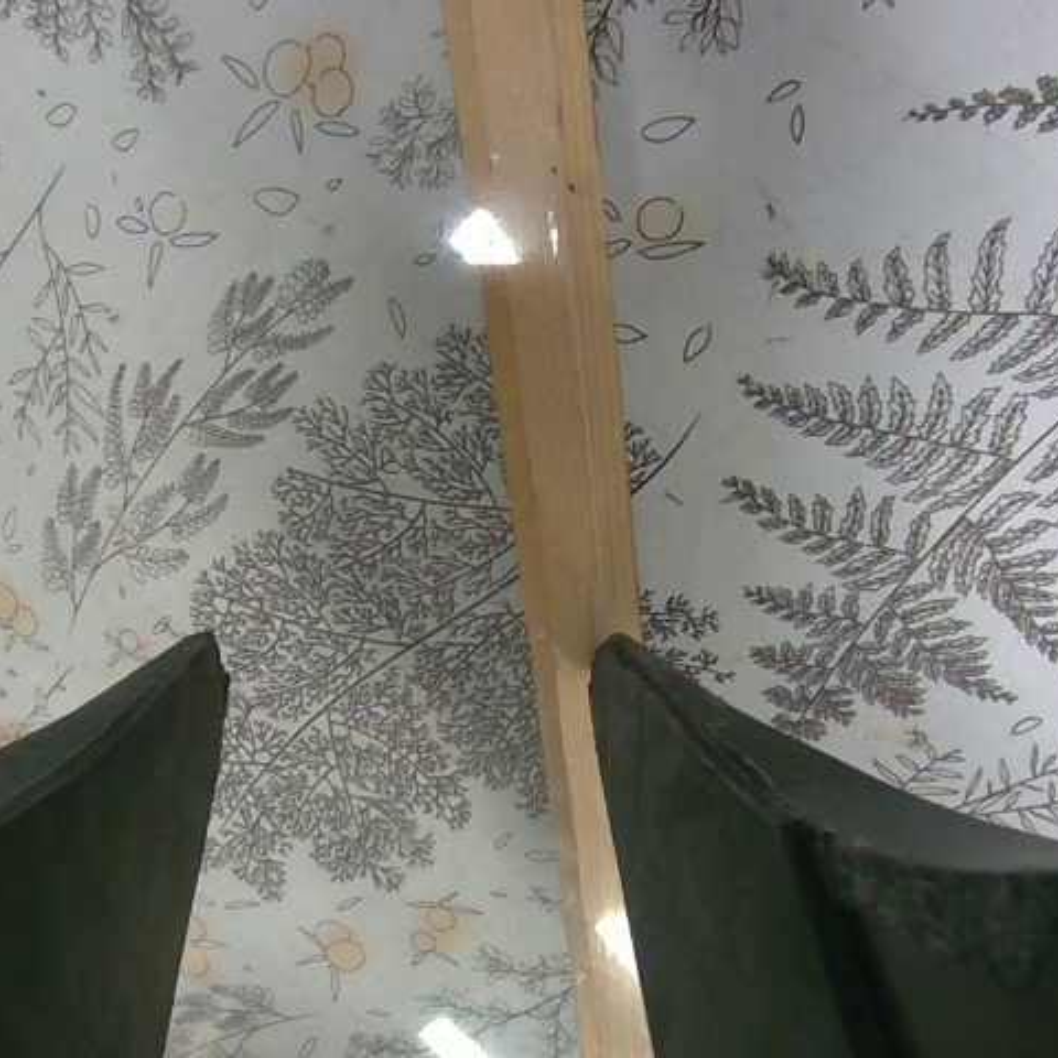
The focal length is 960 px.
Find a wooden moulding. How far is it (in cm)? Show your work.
Pixel: (521, 131)
Edges: (516, 531), (631, 517)
Apparent size = sqrt((631 - 516)**2 + (531 - 517)**2) = 116 px
Physical size ~ 2.1 cm
Depth = focal length * physical size / apparent size = 960 * 2.1 / 116 = 17.4 cm
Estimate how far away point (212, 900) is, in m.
0.242
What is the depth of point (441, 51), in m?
0.160
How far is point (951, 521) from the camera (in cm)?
15.8
